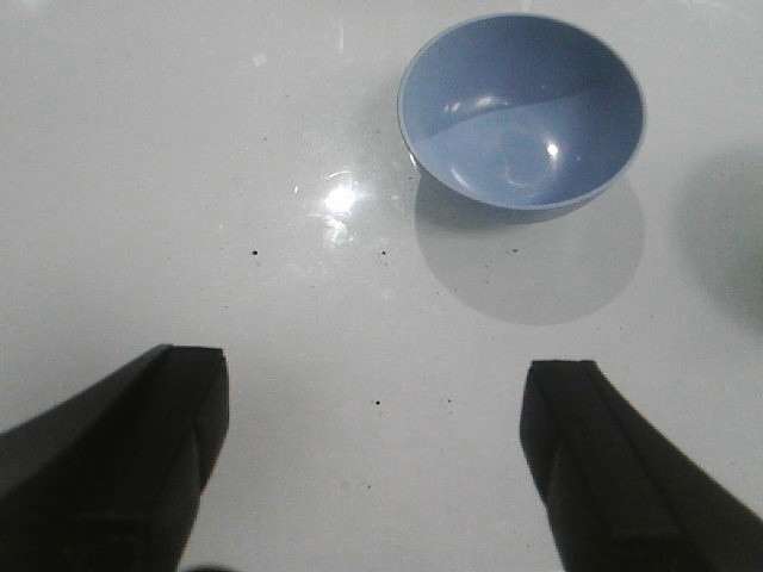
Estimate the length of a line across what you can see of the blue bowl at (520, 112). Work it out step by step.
Physical size ≈ 13.4 cm
Edge pixels: (412, 61), (628, 164)
Size in pixels = √((628 − 412)² + (164 − 61)²) = 239 px
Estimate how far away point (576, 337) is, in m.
0.33
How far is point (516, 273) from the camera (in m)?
0.34
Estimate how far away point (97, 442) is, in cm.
8.0
